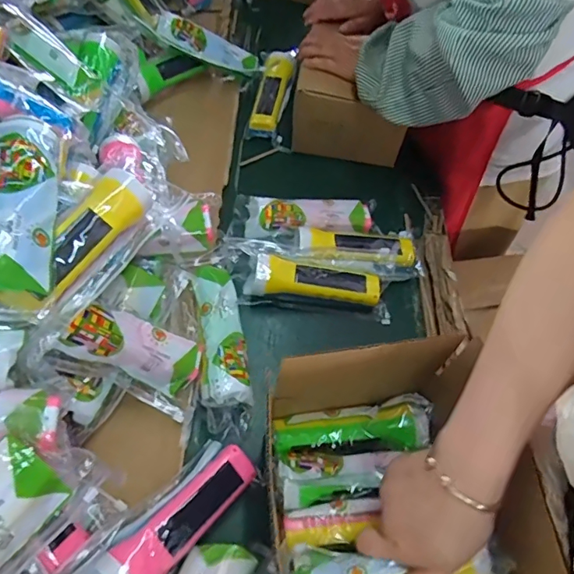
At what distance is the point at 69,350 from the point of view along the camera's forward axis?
1.444 ft

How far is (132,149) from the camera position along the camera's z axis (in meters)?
0.593

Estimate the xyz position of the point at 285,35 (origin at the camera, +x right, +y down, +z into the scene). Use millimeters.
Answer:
(-4, -496, 961)

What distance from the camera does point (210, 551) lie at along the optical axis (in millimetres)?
448

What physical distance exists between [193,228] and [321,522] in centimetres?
33.1

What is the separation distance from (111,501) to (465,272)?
1.872ft

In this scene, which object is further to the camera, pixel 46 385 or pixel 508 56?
pixel 508 56

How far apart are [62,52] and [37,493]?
444 mm

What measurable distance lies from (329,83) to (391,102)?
10.3 centimetres

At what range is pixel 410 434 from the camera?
1.646 ft

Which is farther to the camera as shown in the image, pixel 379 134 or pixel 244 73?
pixel 244 73

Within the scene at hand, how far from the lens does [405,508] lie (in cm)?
37.5

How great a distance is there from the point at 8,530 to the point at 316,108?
60.3 centimetres

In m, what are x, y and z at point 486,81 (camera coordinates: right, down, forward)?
(0.215, -0.222, 0.527)

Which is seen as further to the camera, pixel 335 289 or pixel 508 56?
pixel 335 289

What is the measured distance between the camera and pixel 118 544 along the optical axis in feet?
1.353

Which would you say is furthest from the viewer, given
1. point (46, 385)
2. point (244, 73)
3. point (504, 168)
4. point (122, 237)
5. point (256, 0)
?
point (256, 0)

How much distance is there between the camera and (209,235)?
56.4 centimetres

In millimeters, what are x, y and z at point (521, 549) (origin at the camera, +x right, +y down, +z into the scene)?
(178, 199, 370)

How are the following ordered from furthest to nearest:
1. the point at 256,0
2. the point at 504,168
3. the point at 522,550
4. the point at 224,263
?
the point at 256,0
the point at 504,168
the point at 224,263
the point at 522,550

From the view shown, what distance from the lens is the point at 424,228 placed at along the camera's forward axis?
28.49 inches

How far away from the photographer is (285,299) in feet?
2.039

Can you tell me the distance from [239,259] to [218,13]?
536mm
